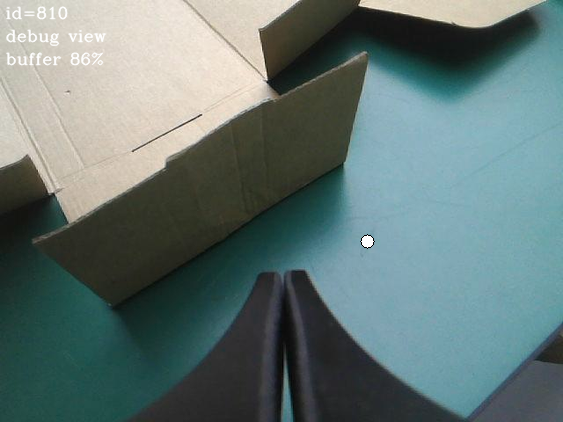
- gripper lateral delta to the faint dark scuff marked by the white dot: 0.057 meters right
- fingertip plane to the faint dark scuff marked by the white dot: 0.148 meters
